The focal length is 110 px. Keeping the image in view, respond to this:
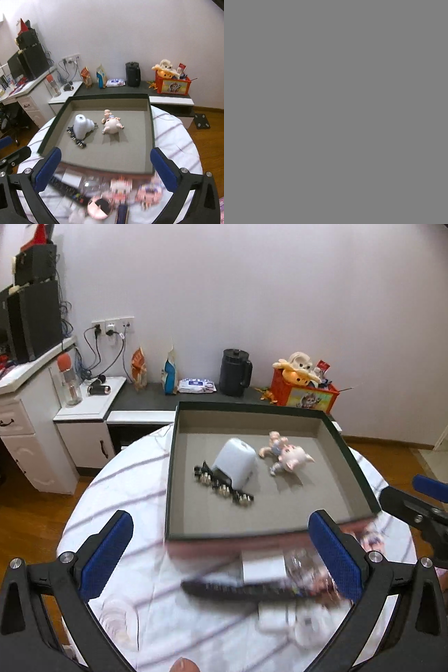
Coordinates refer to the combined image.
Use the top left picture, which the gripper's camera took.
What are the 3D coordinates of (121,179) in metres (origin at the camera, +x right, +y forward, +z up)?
(0.019, 0.172, -0.127)

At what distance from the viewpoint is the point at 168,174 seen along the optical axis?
0.221 feet

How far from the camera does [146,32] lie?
28.66 inches

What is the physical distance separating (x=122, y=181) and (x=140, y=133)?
0.141 metres

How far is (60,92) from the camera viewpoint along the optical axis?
1.074 m

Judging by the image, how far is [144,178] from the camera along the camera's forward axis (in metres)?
0.166

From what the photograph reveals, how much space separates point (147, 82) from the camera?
105.3 cm

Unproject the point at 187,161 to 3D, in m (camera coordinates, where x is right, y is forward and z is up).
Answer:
(0.187, 0.190, -0.117)

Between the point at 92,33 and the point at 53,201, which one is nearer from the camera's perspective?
the point at 53,201

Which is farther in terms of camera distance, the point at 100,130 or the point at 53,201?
the point at 100,130

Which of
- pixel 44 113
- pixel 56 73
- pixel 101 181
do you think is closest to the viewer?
pixel 101 181

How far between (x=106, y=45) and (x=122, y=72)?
333 millimetres

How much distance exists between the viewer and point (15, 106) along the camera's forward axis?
121.7cm

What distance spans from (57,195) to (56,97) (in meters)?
1.048

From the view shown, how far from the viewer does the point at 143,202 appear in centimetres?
14.3

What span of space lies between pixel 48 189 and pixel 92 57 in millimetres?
1121

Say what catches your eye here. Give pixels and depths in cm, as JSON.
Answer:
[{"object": "pink pig figurine", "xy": [112, 126], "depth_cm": 25.3}, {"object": "shallow dark box", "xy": [54, 124], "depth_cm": 28.6}, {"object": "black jug", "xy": [133, 74], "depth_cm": 91.3}, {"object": "red toy box", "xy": [173, 84], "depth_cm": 80.3}, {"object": "blurred black remote", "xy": [69, 189], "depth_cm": 17.3}]

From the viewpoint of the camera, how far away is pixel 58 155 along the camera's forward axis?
0.307ft
